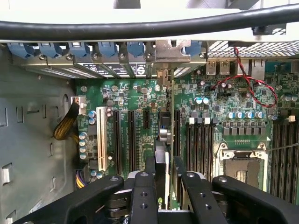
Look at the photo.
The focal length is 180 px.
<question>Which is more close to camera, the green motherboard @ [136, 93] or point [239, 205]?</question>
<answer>Point [239, 205] is closer.</answer>
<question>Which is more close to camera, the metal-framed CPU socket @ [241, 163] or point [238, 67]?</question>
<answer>Point [238, 67] is closer.</answer>
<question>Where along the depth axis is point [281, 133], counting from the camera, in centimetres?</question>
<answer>I'd estimate 25.7 cm.</answer>
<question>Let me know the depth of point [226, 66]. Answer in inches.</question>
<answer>About 9.3 in.</answer>
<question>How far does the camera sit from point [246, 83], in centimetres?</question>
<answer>25.2 cm from the camera.</answer>
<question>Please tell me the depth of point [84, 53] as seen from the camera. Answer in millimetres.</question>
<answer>Its depth is about 132 mm.</answer>
